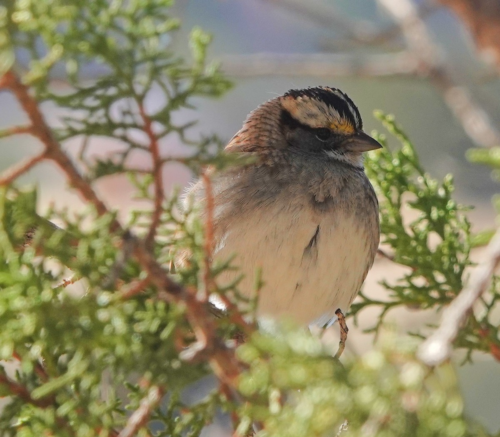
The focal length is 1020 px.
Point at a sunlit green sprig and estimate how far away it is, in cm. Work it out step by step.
Location: (420, 233)
Opposite edges: (391, 116), (432, 307)
Size in the image = √((432 − 391)² + (307 − 116)²) = 195 px
Physical size ≈ 7.5 cm
Depth = focal length × physical size / size in the image = 1020 × 7.5 / 195 = 39.2 cm
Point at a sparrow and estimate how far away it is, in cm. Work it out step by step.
Location: (296, 206)
Opposite edges: (294, 320), (302, 90)
Size in the image = √((302 − 294)² + (320 − 90)²) = 230 px
Physical size ≈ 10.1 cm
Depth = focal length × physical size / size in the image = 1020 × 10.1 / 230 = 44.8 cm
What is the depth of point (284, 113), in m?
0.49
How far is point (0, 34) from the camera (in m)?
0.28
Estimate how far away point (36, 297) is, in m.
0.28
